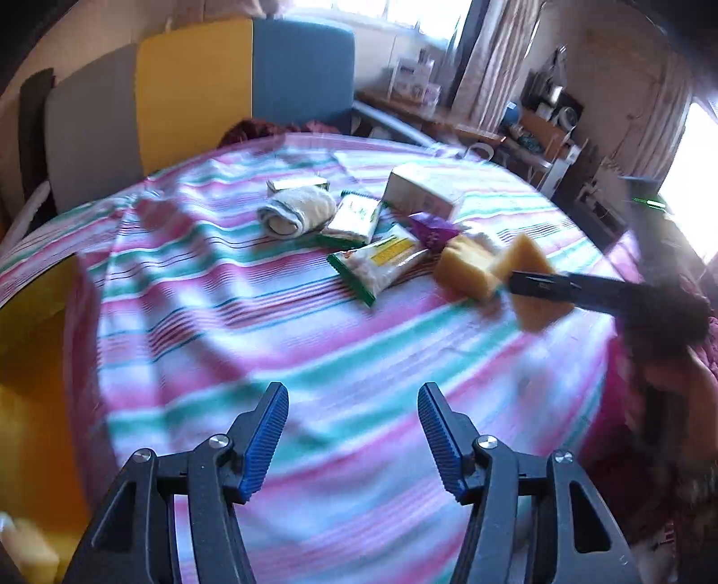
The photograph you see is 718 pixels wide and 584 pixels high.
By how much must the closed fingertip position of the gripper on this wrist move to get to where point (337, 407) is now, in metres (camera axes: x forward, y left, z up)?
(0.045, 0.010, -0.027)

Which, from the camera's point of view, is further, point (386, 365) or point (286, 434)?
point (386, 365)

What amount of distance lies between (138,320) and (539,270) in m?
0.350

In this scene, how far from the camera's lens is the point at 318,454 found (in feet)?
0.501

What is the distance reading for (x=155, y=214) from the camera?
0.261 meters

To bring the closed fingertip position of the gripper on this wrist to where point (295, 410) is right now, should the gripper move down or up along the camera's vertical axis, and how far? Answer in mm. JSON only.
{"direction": "down", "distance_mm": 28}

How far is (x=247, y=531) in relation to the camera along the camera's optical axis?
0.376ft

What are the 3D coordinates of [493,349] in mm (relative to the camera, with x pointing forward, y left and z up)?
(230, -130, -34)

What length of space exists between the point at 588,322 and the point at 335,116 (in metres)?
0.967

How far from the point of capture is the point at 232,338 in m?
0.188

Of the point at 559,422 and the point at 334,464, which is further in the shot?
the point at 559,422

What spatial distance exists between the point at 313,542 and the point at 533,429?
0.191 m

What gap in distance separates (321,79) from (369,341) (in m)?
0.945

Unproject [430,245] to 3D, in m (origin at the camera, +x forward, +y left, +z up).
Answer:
(0.280, -0.083, 0.072)

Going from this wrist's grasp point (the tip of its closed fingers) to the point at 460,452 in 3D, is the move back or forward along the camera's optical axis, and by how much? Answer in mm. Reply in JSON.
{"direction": "back", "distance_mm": 59}

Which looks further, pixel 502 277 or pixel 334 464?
pixel 502 277

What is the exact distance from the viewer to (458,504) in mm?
143

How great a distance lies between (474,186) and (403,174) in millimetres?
251

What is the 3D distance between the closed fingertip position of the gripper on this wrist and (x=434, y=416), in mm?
47

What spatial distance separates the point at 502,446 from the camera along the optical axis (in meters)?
0.069

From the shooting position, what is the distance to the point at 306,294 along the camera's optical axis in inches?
9.12

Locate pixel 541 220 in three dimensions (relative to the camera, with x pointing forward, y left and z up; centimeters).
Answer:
(46.9, -40.6, 19.9)

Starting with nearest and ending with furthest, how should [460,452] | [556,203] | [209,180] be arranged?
1. [460,452]
2. [209,180]
3. [556,203]

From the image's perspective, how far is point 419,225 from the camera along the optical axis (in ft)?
0.898

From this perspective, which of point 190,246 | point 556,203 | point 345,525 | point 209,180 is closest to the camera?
point 345,525

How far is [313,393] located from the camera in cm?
17.9

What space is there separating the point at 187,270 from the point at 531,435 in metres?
0.340
